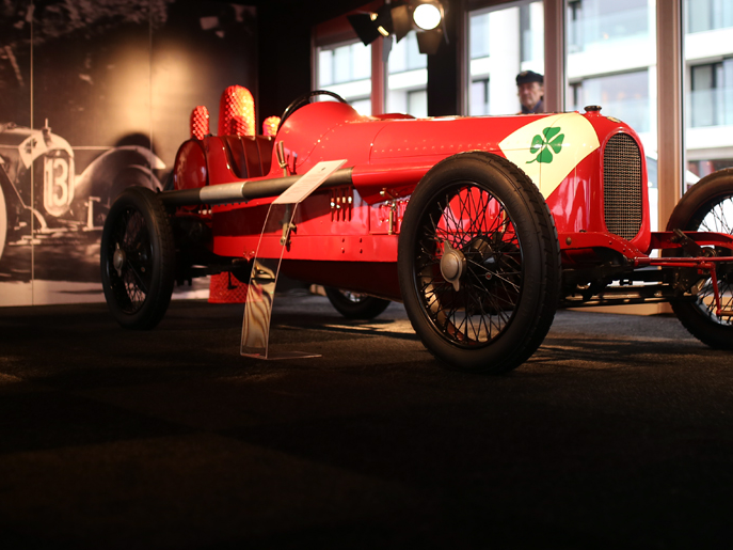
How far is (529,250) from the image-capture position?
290cm

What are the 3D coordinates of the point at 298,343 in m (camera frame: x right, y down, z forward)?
(-0.32, 0.31, 4.29)

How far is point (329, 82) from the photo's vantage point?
28.3ft

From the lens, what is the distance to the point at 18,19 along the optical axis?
302 inches

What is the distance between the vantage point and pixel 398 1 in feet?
21.6

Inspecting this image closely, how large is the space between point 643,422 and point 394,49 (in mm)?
6572

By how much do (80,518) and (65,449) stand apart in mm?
579

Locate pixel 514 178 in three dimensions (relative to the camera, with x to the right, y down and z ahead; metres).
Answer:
(0.49, -0.32, 2.98)

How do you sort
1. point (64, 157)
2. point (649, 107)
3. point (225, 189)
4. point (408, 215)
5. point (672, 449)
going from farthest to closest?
point (64, 157) → point (649, 107) → point (225, 189) → point (408, 215) → point (672, 449)

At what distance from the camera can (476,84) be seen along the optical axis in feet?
23.6

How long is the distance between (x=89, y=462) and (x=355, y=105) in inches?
271

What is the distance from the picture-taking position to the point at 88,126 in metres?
7.94

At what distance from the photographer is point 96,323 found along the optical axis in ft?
18.6

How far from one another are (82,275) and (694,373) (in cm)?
595

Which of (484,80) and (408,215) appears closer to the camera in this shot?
(408,215)

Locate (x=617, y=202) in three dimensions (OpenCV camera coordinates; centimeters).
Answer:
(98, -28, 353)

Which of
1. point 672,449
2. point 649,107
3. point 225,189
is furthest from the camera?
point 649,107

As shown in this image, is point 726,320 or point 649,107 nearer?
point 726,320

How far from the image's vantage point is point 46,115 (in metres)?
7.78

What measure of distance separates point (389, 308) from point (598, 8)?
2.65 meters

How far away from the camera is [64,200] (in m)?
7.84

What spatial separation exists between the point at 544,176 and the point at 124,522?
2382 millimetres

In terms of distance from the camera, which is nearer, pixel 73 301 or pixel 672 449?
pixel 672 449
